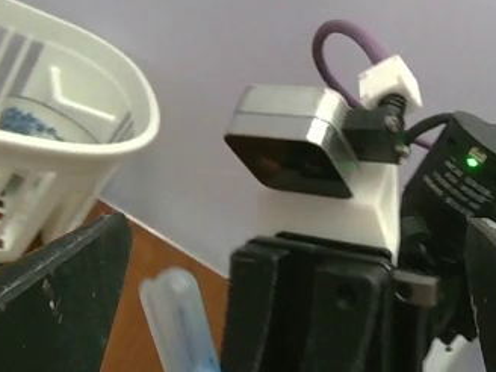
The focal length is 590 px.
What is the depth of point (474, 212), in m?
0.265
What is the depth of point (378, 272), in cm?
19.8
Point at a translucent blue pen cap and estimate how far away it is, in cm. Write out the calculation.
Position in the image: (171, 297)
Edges: (158, 346), (209, 330)
Apparent span = √((209 - 158)² + (346 - 330)²) = 53 px
Real span ≈ 1.3 cm
Distance from the camera = focal length · real span / apparent span = 590 · 1.3 / 53 = 14.5 cm
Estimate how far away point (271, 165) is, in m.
0.220
